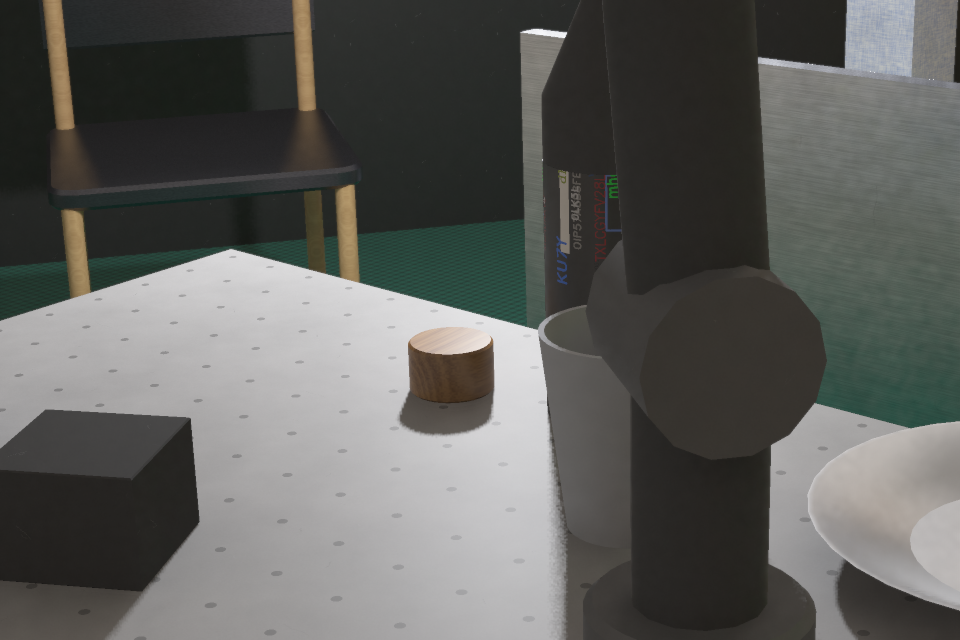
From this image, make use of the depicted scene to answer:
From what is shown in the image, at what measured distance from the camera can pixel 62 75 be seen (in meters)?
2.848

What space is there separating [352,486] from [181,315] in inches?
12.60

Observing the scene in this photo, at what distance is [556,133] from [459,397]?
0.180 metres

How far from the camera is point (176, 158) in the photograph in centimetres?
267.7

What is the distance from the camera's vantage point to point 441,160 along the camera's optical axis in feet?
12.795

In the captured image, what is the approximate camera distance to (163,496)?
2.934 feet

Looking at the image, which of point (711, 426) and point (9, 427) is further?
point (9, 427)

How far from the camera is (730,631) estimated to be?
75.0 centimetres

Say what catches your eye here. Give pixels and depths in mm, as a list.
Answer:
- box [95, 498]: 862 mm

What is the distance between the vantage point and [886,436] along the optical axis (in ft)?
3.161

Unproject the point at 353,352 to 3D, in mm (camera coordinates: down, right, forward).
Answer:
(21, -81, 1178)

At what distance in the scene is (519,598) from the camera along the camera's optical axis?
85.7cm

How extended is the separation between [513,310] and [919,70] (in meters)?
0.839

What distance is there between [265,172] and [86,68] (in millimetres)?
1229

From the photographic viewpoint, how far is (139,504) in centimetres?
86.5

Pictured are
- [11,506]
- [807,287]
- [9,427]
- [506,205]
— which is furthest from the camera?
[506,205]

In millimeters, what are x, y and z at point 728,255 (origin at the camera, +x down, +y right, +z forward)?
(-24, 94, 701)

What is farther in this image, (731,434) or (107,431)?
(107,431)
